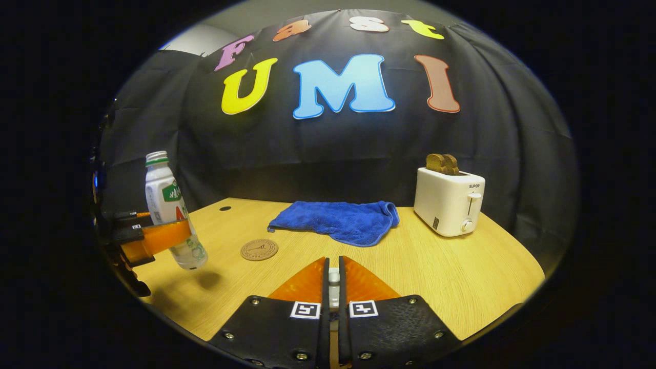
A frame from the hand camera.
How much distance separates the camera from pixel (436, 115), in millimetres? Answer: About 450 mm
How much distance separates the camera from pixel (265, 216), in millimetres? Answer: About 572 mm
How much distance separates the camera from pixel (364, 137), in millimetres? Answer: About 546 mm
